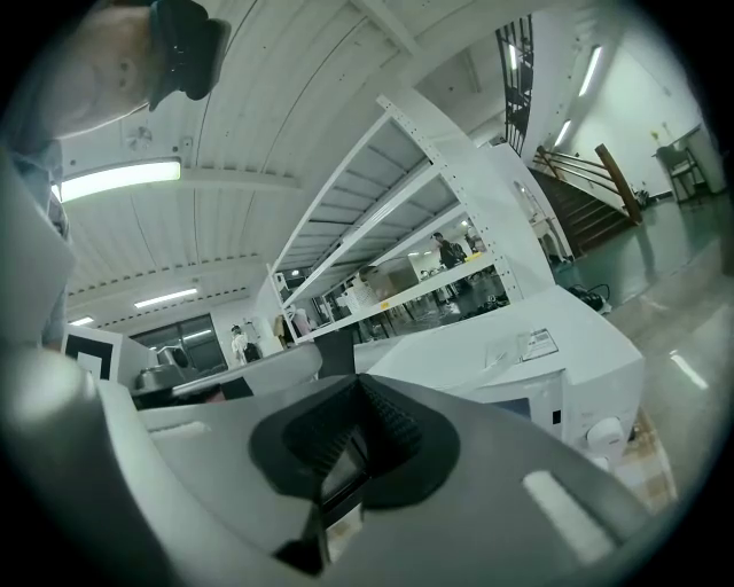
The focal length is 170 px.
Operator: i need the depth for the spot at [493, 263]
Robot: 0.55 m
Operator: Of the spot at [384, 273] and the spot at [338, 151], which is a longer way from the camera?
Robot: The spot at [338, 151]
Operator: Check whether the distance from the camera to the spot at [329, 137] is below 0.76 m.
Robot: No
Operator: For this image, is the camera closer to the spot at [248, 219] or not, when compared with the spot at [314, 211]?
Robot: No
